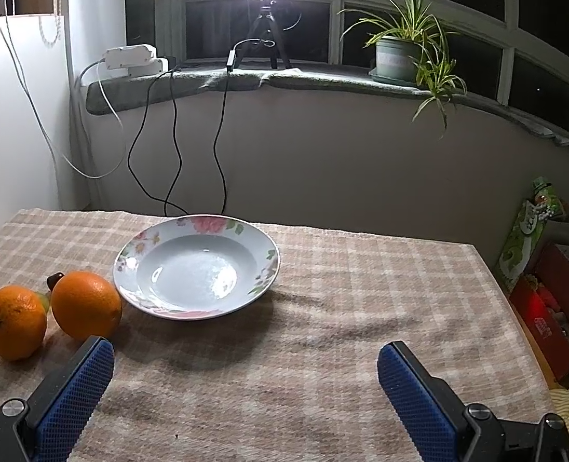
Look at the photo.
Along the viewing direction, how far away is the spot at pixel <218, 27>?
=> 120cm
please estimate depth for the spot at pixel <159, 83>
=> 60cm
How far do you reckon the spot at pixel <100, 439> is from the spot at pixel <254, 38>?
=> 80cm
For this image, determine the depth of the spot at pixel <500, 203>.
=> 72cm
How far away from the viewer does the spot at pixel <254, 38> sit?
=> 67cm
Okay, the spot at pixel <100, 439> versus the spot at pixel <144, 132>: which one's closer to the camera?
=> the spot at pixel <100, 439>
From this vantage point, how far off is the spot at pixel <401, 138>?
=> 66cm
